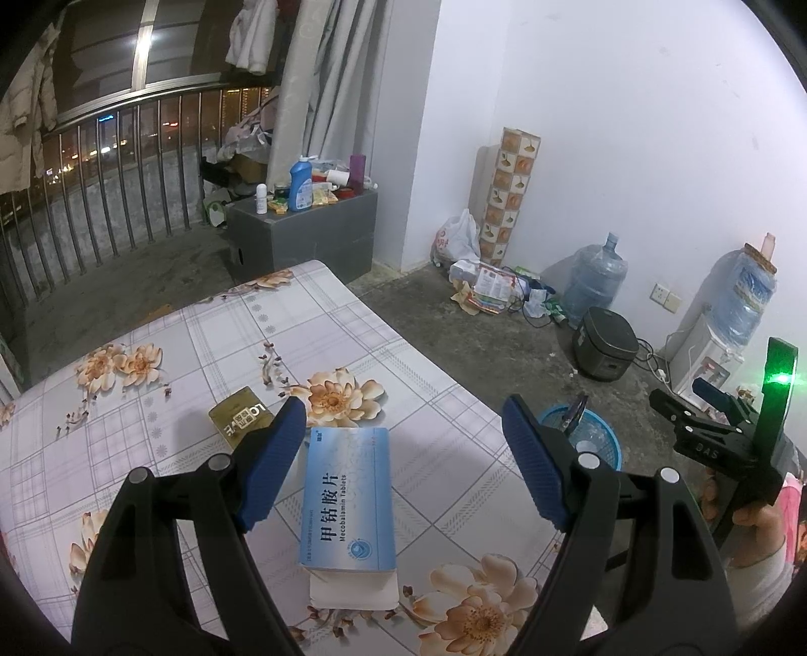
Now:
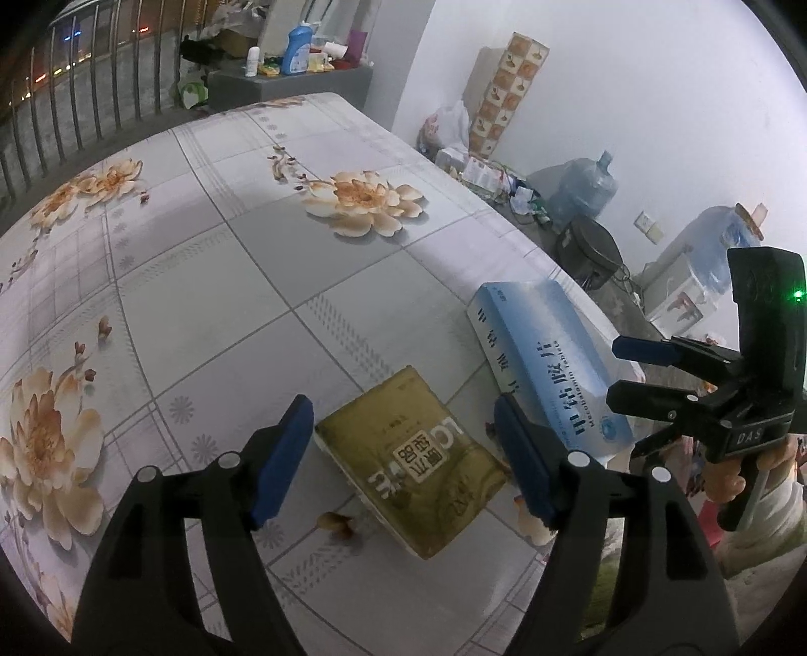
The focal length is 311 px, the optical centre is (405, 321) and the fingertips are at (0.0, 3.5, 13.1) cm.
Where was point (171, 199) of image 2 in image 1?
[187, 397]
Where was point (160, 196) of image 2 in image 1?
[179, 391]
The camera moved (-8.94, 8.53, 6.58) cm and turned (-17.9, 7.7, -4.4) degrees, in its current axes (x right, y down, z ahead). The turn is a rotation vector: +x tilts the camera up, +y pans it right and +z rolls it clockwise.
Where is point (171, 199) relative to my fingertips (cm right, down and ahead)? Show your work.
Match in image 1: (187, 397)
Lens distortion: too large to triangulate
Depth by eye ≈ 19.3 cm
Right of the camera ≈ -20.0 cm
Down from the camera ≈ -10.4 cm
From the fingertips = (right, down, depth) - fingertips = (-20.0, -10.4, 19.3) - (0.0, 3.5, 13.1) = (-20.0, -13.9, 6.2) cm
Would closing now pinch that exact spot? no
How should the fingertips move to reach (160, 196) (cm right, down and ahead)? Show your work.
Match in image 1: (179, 391)
Lens distortion: too large to triangulate
Depth by eye ≈ 19.1 cm
Right of the camera ≈ -21.5 cm
Down from the camera ≈ -10.9 cm
From the fingertips = (right, down, depth) - fingertips = (-21.5, -10.9, 19.1) - (0.0, 3.5, 13.1) = (-21.5, -14.4, 6.0) cm
Would closing now pinch that exact spot? no
